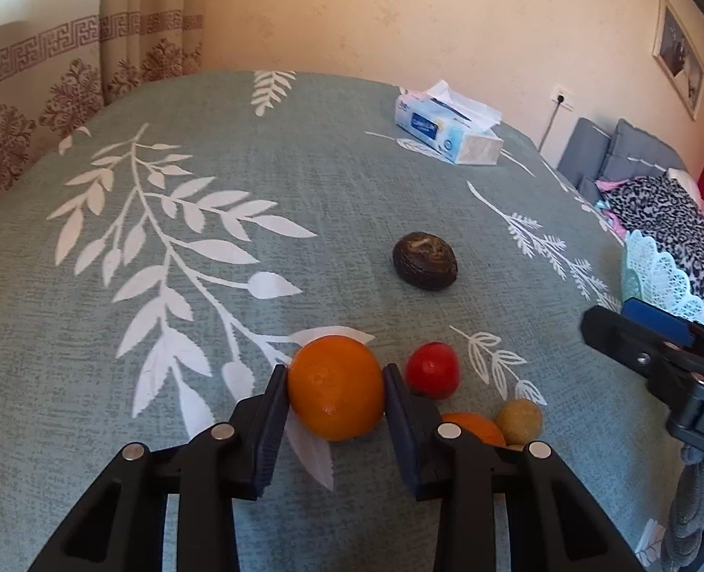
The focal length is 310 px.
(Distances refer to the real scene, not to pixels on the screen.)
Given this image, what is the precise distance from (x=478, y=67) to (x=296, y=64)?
703 mm

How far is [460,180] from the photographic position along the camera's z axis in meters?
0.298

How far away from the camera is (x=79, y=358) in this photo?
0.104m

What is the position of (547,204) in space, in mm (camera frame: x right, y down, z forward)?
(253, -106, 332)

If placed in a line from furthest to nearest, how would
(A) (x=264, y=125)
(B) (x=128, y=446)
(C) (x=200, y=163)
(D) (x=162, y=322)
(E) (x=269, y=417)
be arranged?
(A) (x=264, y=125) > (C) (x=200, y=163) > (D) (x=162, y=322) > (E) (x=269, y=417) > (B) (x=128, y=446)

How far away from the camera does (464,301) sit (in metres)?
0.187

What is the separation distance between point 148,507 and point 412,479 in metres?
0.066

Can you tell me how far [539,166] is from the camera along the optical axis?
1.422 ft

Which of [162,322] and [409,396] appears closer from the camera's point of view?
[409,396]

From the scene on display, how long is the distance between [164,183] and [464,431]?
248 mm

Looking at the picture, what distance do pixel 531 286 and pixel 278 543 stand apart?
23.3 cm

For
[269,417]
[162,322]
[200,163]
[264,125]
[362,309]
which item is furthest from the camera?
[264,125]

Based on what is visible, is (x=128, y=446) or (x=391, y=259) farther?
(x=391, y=259)

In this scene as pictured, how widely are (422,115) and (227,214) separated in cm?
27.7

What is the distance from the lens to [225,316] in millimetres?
143

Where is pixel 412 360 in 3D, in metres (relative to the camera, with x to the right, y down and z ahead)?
(0.027, 0.033, 0.132)

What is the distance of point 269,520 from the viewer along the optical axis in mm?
87

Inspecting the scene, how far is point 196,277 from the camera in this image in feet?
0.506

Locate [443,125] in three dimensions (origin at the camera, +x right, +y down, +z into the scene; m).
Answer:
(0.108, -0.187, 0.315)

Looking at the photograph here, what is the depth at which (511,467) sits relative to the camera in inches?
2.51

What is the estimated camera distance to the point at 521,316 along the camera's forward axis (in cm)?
19.0

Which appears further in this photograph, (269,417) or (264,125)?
(264,125)

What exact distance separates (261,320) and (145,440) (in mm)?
80
